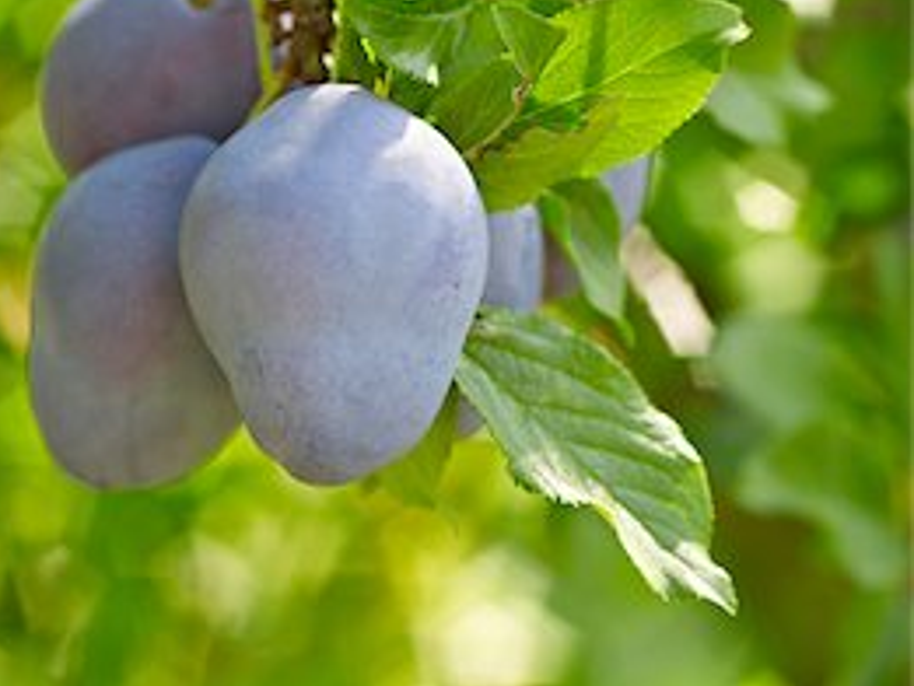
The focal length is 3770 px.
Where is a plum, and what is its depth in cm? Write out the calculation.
Pixel: (334, 278)
Opposite edges: (334, 85), (337, 481)
Size in pixels = √((337 − 334)² + (481 − 85)²) = 396 px
Physical size ≈ 4.7 cm
Distance = focal length × physical size / size in pixels = 3770 × 4.7 / 396 = 44.7 cm
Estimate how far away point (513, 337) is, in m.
0.478
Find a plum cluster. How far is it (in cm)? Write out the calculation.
Pixel: (246, 250)
Opposite edges: (50, 68), (471, 425)
Size in pixels = √((471 − 50)² + (425 − 68)²) = 552 px
Physical size ≈ 6.8 cm
Distance = focal length × physical size / size in pixels = 3770 × 6.8 / 552 = 46.4 cm
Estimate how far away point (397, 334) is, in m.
0.451
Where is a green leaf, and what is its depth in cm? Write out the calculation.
Pixel: (597, 446)
Opposite edges: (478, 313), (737, 603)
Size in pixels = √((737 − 478)² + (603 − 313)²) = 389 px
Physical size ≈ 4.8 cm
Distance = focal length × physical size / size in pixels = 3770 × 4.8 / 389 = 46.5 cm
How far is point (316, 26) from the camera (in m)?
0.481
